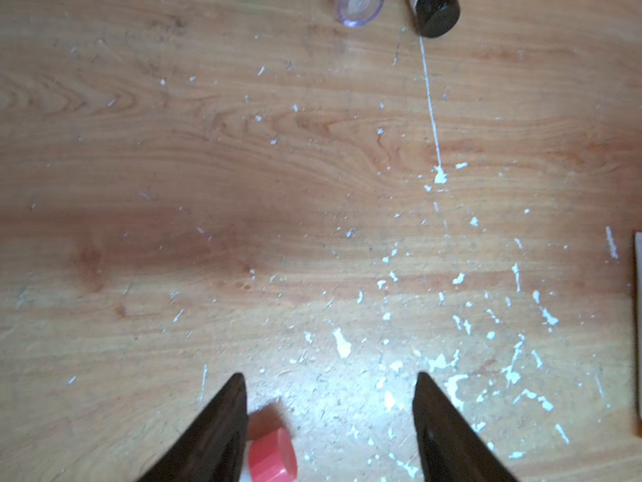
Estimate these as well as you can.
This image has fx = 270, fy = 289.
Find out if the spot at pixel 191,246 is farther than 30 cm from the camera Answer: nope
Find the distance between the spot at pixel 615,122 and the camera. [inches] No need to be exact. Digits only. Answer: 9
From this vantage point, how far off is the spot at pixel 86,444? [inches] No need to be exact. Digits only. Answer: 7
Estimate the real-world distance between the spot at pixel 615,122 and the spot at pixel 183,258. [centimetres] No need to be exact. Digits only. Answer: 38
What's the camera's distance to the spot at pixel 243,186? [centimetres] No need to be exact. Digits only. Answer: 18
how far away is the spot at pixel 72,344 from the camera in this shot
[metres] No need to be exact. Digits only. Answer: 0.17
